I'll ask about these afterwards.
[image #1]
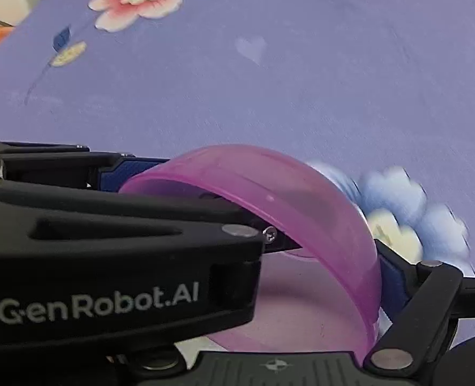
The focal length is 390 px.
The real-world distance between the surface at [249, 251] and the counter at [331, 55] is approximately 312 mm.
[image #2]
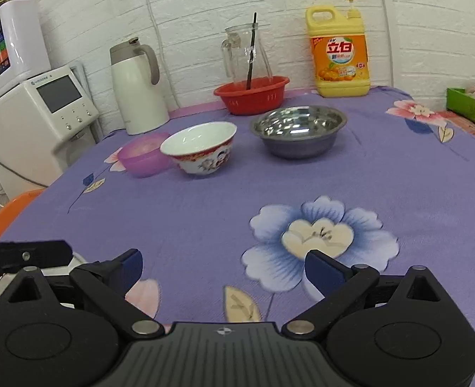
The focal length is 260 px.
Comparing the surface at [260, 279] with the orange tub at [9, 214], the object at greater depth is the orange tub at [9, 214].
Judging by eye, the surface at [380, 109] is 474 mm from the camera.
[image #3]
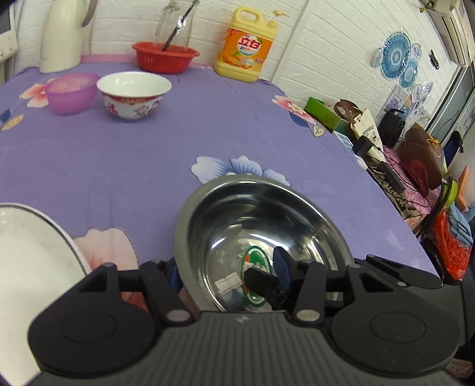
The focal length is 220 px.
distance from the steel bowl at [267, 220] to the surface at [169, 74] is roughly 483 mm
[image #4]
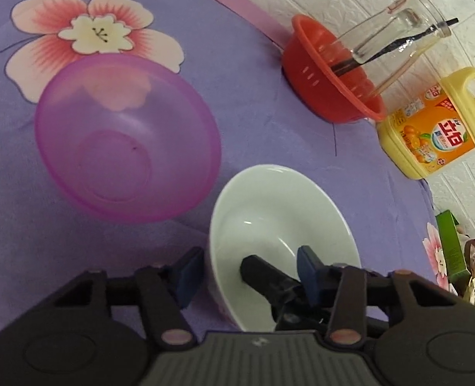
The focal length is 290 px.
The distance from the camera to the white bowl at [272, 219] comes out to 186 mm.
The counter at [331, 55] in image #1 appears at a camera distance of 346 mm.
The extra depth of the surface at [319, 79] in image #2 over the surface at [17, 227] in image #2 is 232 mm.
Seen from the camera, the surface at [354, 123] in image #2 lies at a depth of 437 mm.
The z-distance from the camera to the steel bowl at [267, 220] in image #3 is 187 mm.
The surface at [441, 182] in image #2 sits 247 mm from the camera.
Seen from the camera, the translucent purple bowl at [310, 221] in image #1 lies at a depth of 97 mm.
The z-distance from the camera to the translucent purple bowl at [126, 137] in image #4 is 176 mm.
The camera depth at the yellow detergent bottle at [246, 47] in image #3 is 539 mm.
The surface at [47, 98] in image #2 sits 570 mm from the camera.
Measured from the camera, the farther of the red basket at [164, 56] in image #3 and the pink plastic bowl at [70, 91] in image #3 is the red basket.
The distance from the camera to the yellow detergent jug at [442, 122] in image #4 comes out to 382 mm.
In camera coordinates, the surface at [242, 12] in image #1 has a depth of 411 mm.
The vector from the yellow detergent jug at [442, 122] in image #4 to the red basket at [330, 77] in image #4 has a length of 261 mm.
